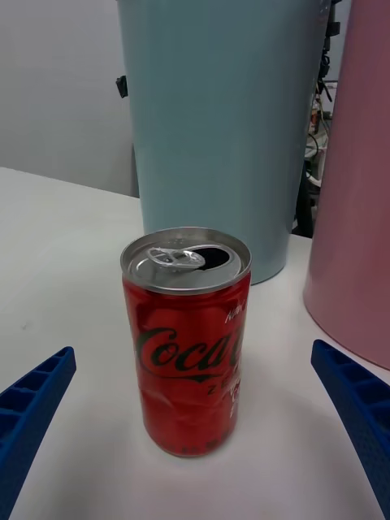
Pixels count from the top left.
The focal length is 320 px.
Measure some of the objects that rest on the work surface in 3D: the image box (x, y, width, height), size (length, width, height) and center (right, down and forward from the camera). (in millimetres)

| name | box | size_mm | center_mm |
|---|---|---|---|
| red soda can | [121, 228, 130, 229] | [50, 48, 102] | [-3, 43, 152] |

